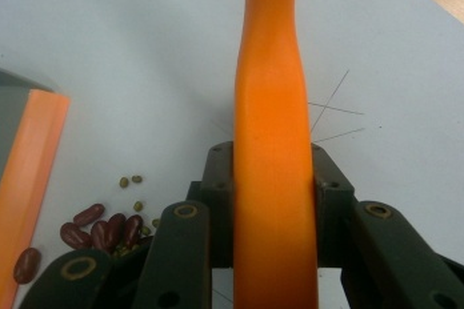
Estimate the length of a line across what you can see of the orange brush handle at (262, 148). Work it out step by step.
Real span ≈ 2.2 cm
Endpoints: (234, 149), (310, 148)
Span in the image = √((310 − 234)² + (149 − 148)²) = 76 px
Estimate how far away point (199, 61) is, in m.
0.16
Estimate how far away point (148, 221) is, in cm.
13.8
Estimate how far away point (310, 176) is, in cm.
8.2
